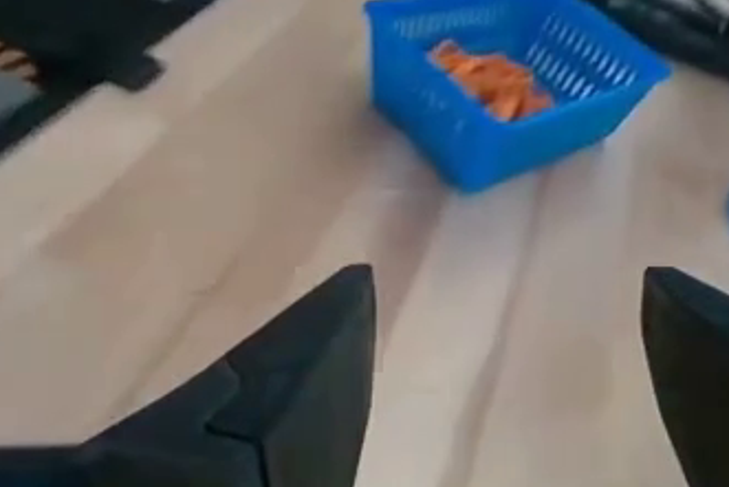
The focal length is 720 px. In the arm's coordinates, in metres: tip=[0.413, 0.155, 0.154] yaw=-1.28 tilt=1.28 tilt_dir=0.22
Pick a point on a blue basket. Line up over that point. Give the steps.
Blue basket: pixel (520, 18)
Where the gripper would land: below the image
Gap right in the image ≈ 0.069 m
Gap up in the image ≈ 0.354 m
Image right, in the arm's axes = (cos(yaw), sin(yaw)) = (cos(-1.28), sin(-1.28)) = (0.287, -0.958)
Image up, in the arm's axes = (-sin(yaw), cos(yaw)) = (0.958, 0.287)
Move = gap right × image right + gap up × image up = 0.069 × (0.287, -0.958) + 0.354 × (0.958, 0.287) = (0.359, 0.035) m
Goal = tip + move = (0.413, 0.155) + (0.359, 0.035) = (0.772, 0.190) m
Length of the move = √(0.359² + 0.035²) = 0.361 m
Lined up before moving (within 0.02 m)? 0.361 ≥ 0.02, so no
